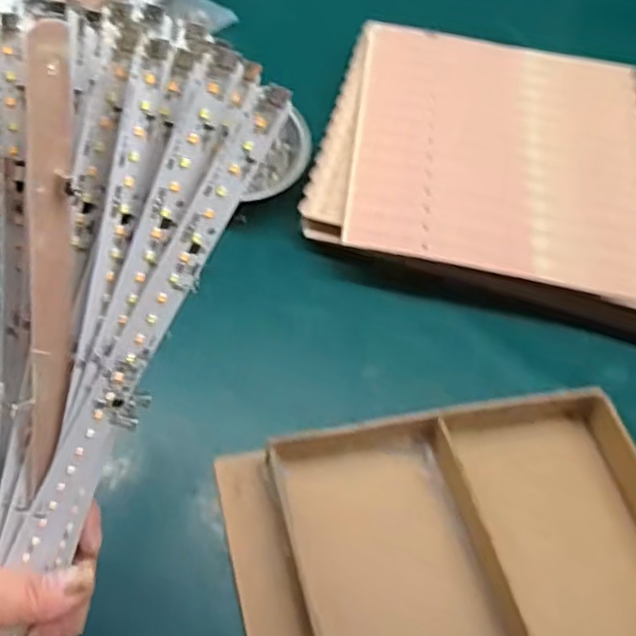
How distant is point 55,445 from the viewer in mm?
303

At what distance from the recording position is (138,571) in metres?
0.47

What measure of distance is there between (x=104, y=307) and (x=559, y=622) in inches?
15.54

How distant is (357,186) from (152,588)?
0.32 meters

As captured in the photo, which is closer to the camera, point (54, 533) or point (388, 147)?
point (54, 533)

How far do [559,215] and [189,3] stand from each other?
0.41 meters

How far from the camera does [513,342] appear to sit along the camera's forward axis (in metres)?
0.58

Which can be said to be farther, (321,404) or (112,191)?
(321,404)

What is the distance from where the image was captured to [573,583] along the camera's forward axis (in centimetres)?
54.2

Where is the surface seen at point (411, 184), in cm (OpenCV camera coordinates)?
(7.0, -10.8, 58.0)

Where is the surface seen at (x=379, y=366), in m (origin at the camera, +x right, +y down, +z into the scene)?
(0.039, 0.030, 0.554)

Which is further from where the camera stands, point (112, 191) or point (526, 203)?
point (526, 203)

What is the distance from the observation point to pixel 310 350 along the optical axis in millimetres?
548

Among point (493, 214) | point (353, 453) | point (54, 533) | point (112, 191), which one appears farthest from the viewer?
point (493, 214)

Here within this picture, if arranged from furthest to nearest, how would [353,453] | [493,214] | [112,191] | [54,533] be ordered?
[493,214], [353,453], [54,533], [112,191]

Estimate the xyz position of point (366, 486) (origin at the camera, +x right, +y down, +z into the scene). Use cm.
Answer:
(2.5, 10.2, 50.6)

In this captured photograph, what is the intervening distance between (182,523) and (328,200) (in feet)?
0.85

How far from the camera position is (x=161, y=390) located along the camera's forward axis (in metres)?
0.52

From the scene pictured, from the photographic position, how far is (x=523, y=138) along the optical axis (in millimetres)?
613

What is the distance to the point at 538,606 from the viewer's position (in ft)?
1.80

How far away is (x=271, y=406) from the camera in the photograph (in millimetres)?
528

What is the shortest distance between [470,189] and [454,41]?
165mm

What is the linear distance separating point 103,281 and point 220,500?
0.26 m
